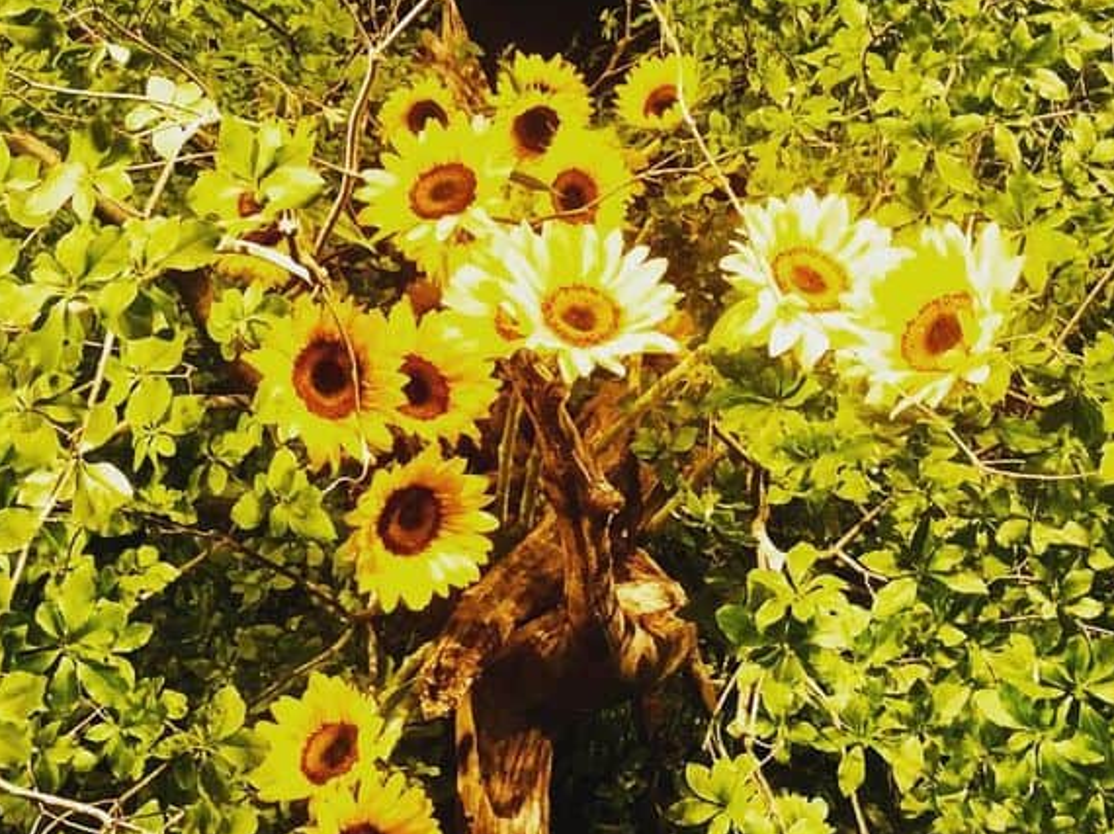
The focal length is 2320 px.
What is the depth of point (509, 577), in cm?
152.3
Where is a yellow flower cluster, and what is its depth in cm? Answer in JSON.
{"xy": [495, 293], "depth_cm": 132.4}
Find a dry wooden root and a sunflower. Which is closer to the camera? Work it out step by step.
Dry wooden root: pixel (514, 725), depth ~ 158.3 cm
Sunflower: pixel (569, 295), depth ~ 136.0 cm
Compare the depths: 136.0 < 158.3
Closer: sunflower
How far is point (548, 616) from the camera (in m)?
1.519
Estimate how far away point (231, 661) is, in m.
1.712
